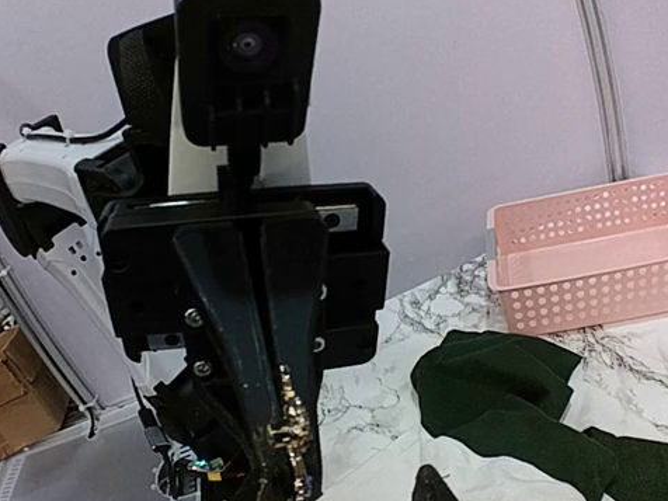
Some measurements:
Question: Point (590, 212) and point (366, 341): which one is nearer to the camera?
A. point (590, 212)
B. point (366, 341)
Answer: B

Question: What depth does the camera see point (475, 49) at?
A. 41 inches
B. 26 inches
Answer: B

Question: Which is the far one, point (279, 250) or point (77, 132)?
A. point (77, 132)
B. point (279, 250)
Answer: A

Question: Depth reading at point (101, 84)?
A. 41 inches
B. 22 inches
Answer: B

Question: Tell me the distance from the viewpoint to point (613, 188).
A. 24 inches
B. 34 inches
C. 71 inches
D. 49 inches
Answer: A

